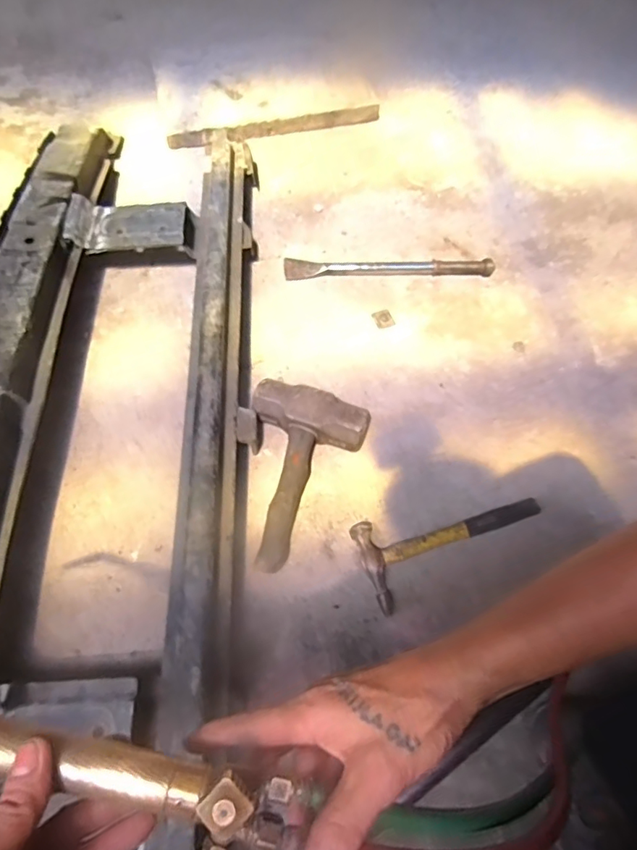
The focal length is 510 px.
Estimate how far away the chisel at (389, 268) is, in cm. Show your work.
Opposite edges: (283, 268), (494, 268)
Actual size ≈ 35.7 cm
Size in pixels = 494 − 283 = 211 px
Distance from the camera = focal length × actual size ÷ size in pixels = 510 × 35.7 ÷ 211 = 86.3 cm
